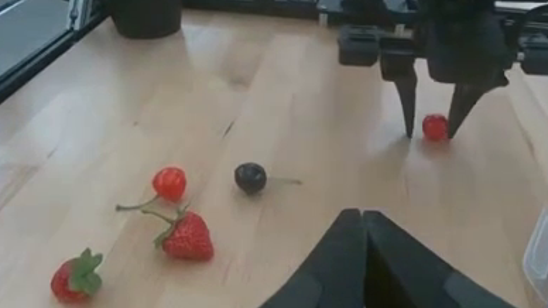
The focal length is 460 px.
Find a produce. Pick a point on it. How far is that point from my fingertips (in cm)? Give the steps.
Where the fingertips would meet: pixel (364, 243), depth: about 10.9 cm
Produce: pixel (74, 281), depth: about 27.3 cm
Forward = object depth - fingertip depth = 27.3 - 10.9 = 16.4 cm
Right of the fingertips: about -15.8 cm
Down from the fingertips: about 5.1 cm
Straight-line distance = sqrt(forward^2 + right^2 + down^2) = sqrt(16.4^2 + (-15.8)^2 + 5.1^2) = 23.3 cm
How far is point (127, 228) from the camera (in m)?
0.336
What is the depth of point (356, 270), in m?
0.073
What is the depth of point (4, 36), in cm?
256.7
